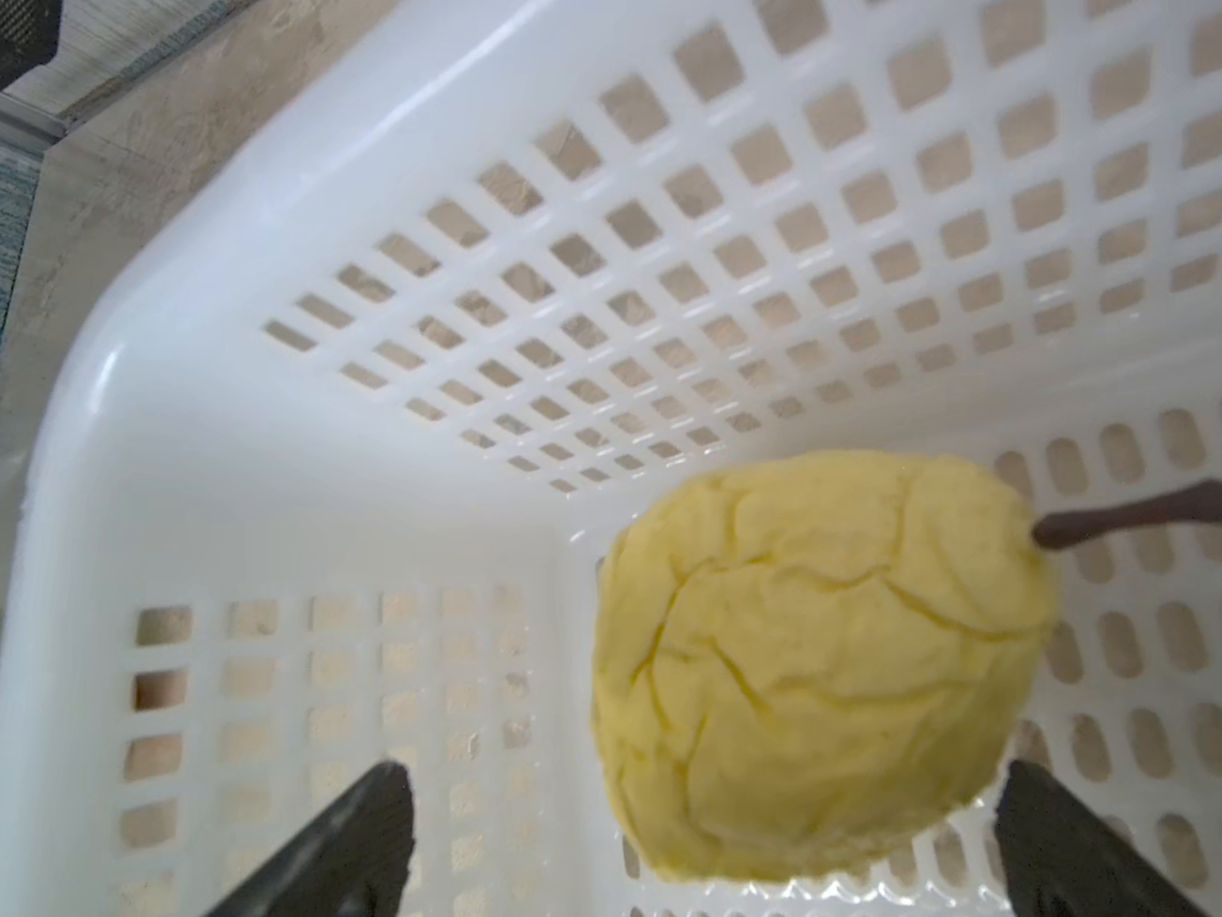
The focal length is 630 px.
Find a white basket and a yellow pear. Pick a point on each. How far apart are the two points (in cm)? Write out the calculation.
White basket: at (209, 264), depth: about 9.6 cm
Yellow pear: at (821, 662), depth: about 8.8 cm
Gap across the image: about 10.6 cm
Depth gap = 9.6 - 8.8 = 0.8 cm
Distance = sqrt(gap across the image^2 + depth gap^2) = sqrt(10.6^2 + 0.8^2) = 10.6 cm
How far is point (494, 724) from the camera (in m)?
0.160
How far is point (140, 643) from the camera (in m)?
0.114
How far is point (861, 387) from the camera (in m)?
0.131
